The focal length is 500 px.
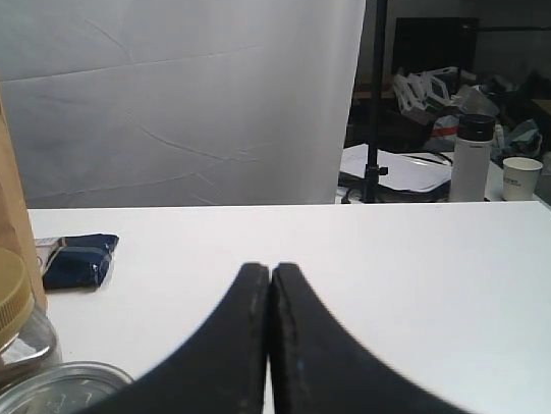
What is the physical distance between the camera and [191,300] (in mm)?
509

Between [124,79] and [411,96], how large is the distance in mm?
2536

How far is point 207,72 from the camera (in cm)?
98.1

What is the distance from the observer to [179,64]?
971 mm

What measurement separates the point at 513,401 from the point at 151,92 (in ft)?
2.709

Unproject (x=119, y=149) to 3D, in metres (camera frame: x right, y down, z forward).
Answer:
(-0.325, -0.120, 1.037)

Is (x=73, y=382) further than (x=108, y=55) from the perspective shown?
No

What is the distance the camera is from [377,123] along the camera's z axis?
39.23 inches

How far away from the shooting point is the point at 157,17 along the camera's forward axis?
93.1 centimetres

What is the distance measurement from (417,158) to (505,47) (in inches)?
100.14

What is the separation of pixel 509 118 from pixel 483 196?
2326mm

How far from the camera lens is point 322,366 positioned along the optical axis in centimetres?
7.3

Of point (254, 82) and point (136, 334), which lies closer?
point (136, 334)

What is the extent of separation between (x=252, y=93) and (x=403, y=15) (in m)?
2.606

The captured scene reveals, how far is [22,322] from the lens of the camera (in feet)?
0.851

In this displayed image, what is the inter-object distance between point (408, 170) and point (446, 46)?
8.087 feet

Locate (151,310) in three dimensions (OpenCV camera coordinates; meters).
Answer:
(-0.122, 0.101, 0.494)

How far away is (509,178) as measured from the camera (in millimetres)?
1095

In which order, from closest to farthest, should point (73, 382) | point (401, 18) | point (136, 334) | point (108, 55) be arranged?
1. point (73, 382)
2. point (136, 334)
3. point (108, 55)
4. point (401, 18)

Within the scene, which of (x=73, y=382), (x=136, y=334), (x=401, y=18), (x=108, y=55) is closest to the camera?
(x=73, y=382)

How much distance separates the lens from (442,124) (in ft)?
9.861

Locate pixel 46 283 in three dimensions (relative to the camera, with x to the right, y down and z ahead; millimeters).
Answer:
(-239, 80, 525)

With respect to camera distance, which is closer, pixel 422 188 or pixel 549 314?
pixel 549 314
